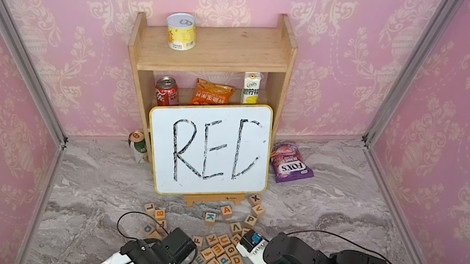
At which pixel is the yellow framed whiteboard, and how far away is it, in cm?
(227, 155), 95.5 cm
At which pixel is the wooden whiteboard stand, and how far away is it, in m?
(238, 199), 1.009 m
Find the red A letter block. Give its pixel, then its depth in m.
(225, 211), 0.994 m
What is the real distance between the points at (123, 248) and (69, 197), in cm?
57.0
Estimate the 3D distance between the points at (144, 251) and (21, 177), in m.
0.632
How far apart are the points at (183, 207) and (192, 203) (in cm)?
3.2
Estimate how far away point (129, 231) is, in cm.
98.7
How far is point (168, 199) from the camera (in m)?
1.054
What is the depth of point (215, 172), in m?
0.983
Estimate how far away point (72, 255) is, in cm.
94.1
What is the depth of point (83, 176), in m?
1.120
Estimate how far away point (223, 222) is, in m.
1.001
